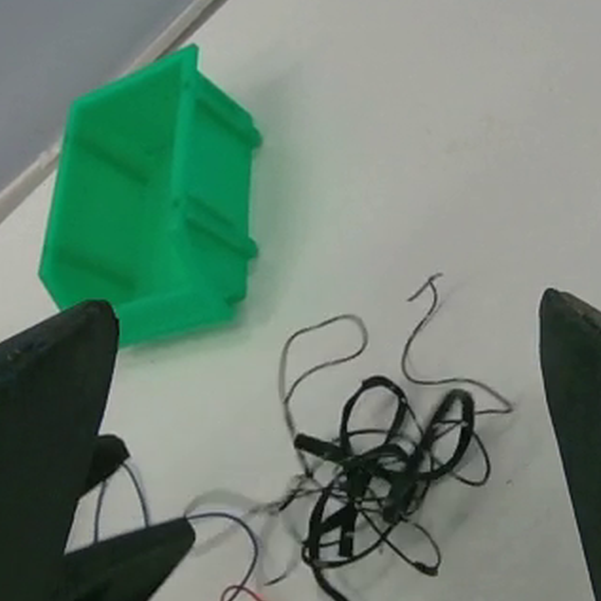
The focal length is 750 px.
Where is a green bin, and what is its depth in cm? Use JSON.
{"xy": [146, 234], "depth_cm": 55.7}
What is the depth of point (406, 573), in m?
0.358
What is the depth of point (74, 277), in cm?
49.3
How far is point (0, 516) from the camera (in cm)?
10.1
